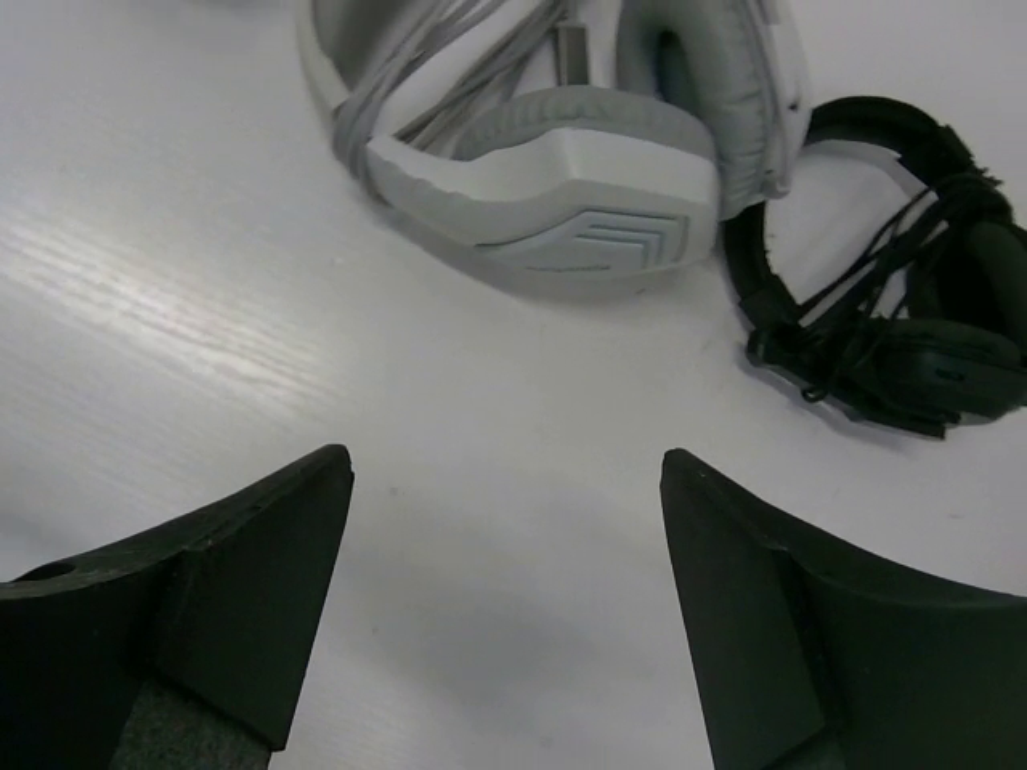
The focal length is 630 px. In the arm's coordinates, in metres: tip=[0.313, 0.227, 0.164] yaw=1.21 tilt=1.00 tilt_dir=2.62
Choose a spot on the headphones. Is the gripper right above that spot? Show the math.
Headphones: pixel (572, 177)
Where the gripper would land: (439, 454)
Offset right in the image ≈ 0.036 m
Offset up in the image ≈ 0.100 m
Image right, in the arm's axes = (cos(yaw), sin(yaw)) = (cos(1.21), sin(1.21)) = (0.353, 0.936)
Image up, in the arm's axes = (-sin(yaw), cos(yaw)) = (-0.936, 0.353)
Move = offset right × image right + offset up × image up = 0.036 × (0.353, 0.936) + 0.100 × (-0.936, 0.353) = (-0.081, 0.069) m
New position = tip + move = (0.313, 0.227) + (-0.081, 0.069) = (0.232, 0.296) m
Length of the move = √((-0.081)² + 0.069²) = 0.106 m
Lined up (within 0.02 m)? 0.106 ≥ 0.02, so no
